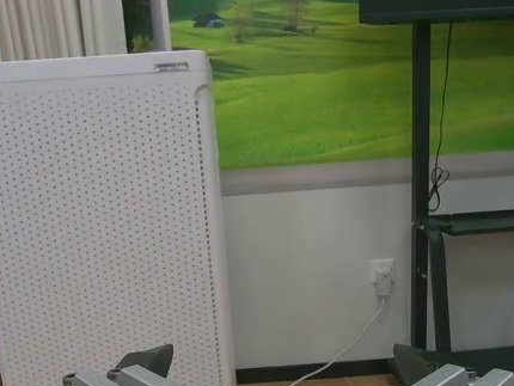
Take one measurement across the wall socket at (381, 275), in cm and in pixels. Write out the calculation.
Real span ≈ 12.2 cm
Edge pixels: (381, 259), (381, 295)
Span in pixels = 295 - 259 = 36 px
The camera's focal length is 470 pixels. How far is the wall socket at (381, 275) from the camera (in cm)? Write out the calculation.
Depth = focal length × real span / span in pixels = 470 × 12.2 / 36 = 159.3 cm
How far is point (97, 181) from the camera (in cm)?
101.5
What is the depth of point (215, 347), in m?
1.112
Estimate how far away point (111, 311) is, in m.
1.081
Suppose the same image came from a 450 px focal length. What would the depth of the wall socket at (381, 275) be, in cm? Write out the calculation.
Depth = focal length × real span / span in pixels = 450 × 12.2 / 36 = 152.5 cm
